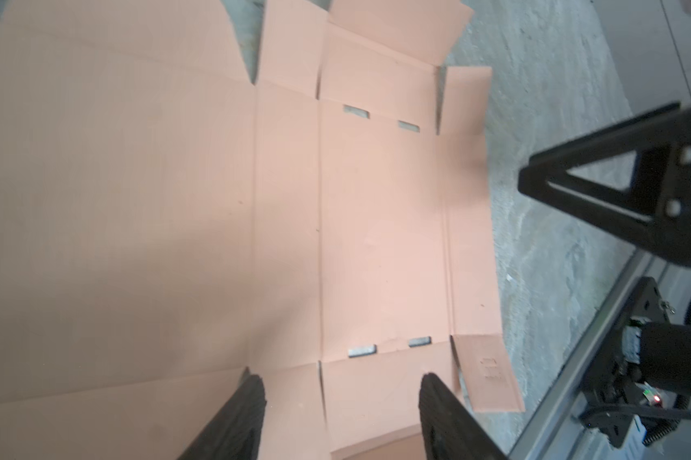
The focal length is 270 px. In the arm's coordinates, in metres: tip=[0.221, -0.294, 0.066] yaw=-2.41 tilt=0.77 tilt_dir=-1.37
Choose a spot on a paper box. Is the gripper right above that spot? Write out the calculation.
Paper box: at (207, 223)
Spot straight below the gripper: (289, 352)
Error right in the image: about -0.045 m
Error up in the image: about 0.062 m
Image right, in the arm's axes = (cos(yaw), sin(yaw)) = (cos(-2.41), sin(-2.41)) = (-0.744, -0.668)
Image up, in the arm's axes = (-sin(yaw), cos(yaw)) = (0.668, -0.744)
Move = error right * image right + error up * image up = -0.045 * (-0.744, -0.668) + 0.062 * (0.668, -0.744) = (0.075, -0.016) m
New position = tip + move = (0.221, -0.294) + (0.075, -0.016) = (0.296, -0.310) m
Distance to move = sqrt(0.075^2 + (-0.016)^2) = 0.077 m
Lined up (within 0.02 m)? 0.077 >= 0.02, so no
